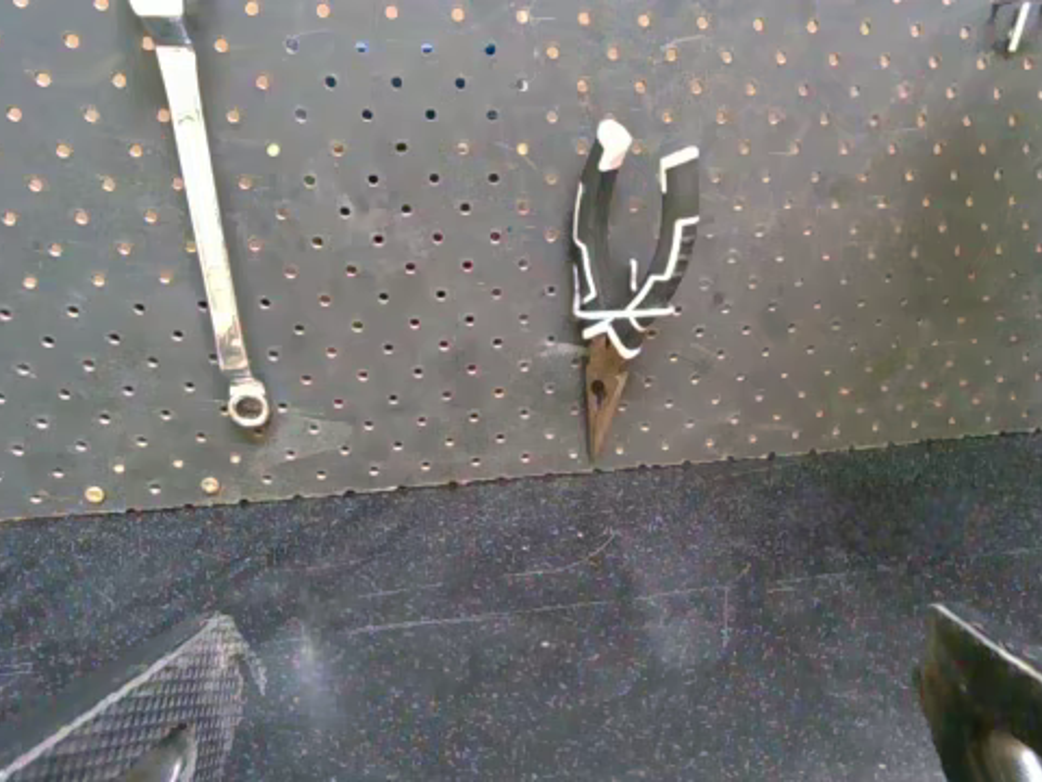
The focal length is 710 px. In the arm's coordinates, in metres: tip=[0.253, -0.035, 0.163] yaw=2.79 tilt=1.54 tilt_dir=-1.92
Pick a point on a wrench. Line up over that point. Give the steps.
Wrench: pixel (226, 329)
Going straight down, the gripper lands: below the picture
Offset right in the picture ~ -0.158 m
Offset up in the picture ~ 0.204 m
Picture right, in the arm's axes = (cos(yaw), sin(yaw)) = (cos(2.79), sin(2.79)) = (-0.939, 0.344)
Picture up, in the arm's axes = (-sin(yaw), cos(yaw)) = (-0.344, -0.939)
Move = offset right * picture right + offset up * picture up = -0.158 * (-0.939, 0.344) + 0.204 * (-0.344, -0.939) = (0.078, -0.246) m
Target = tip + move = (0.253, -0.035) + (0.078, -0.246) = (0.331, -0.281) m
Length of the move = sqrt(0.078**2 + (-0.246)**2) = 0.258 m
Lined up before the move (within 0.02 m)? 0.258 >= 0.02, so no
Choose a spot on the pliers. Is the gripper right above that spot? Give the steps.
Pliers: pixel (617, 300)
Going straight down, the gripper lands: below the picture
Offset right in the picture ~ 0.011 m
Offset up in the picture ~ 0.253 m
Picture right, in the arm's axes = (cos(yaw), sin(yaw)) = (cos(2.79), sin(2.79)) = (-0.939, 0.344)
Picture up, in the arm's axes = (-sin(yaw), cos(yaw)) = (-0.344, -0.939)
Move = offset right * picture right + offset up * picture up = 0.011 * (-0.939, 0.344) + 0.253 * (-0.344, -0.939) = (-0.097, -0.234) m
Target = tip + move = (0.253, -0.035) + (-0.097, -0.234) = (0.156, -0.269) m
Length of the move = sqrt((-0.097)**2 + (-0.234)**2) = 0.253 m
Lined up (within 0.02 m)? 0.253 >= 0.02, so no
